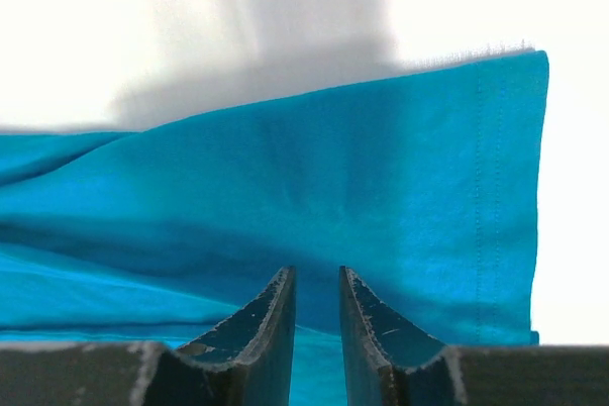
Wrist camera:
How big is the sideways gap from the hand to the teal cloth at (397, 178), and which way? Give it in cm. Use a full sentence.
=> The sideways correction needed to align the end effector with the teal cloth at (397, 178) is 3.4 cm right.
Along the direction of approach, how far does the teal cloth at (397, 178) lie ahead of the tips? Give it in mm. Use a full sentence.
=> The teal cloth at (397, 178) lies ahead of the gripper tips, along the gripper axis, by 29 mm.
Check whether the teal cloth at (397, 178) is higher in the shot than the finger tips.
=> Yes.
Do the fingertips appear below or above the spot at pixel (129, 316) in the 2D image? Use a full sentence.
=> In the 2D image, the fingertips are above the spot at pixel (129, 316).
